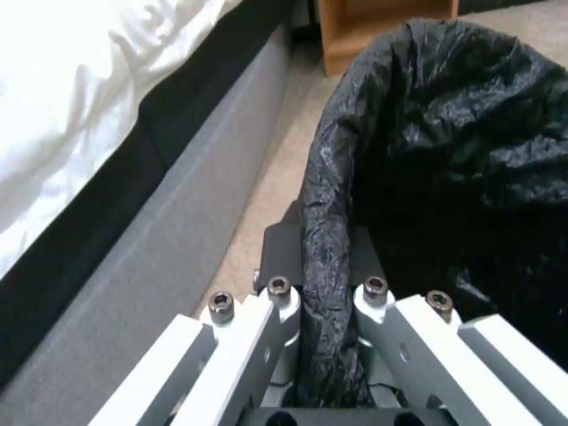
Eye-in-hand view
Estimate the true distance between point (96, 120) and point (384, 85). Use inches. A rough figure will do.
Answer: Estimated: 13in.
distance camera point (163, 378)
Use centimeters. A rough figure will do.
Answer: Roughly 7cm.
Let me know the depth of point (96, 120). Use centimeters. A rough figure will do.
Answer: I'd say 34cm.
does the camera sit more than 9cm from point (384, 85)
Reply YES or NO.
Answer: YES
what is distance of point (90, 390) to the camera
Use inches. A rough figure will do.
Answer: Around 16in.
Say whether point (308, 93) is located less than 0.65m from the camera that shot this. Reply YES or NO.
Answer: NO
